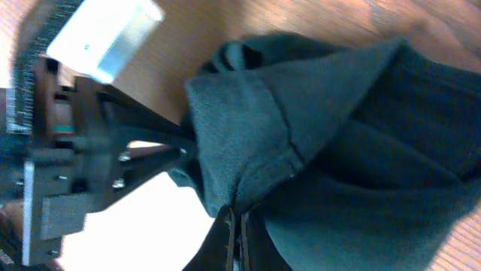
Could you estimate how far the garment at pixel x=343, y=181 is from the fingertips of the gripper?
Close to 7.2 cm.
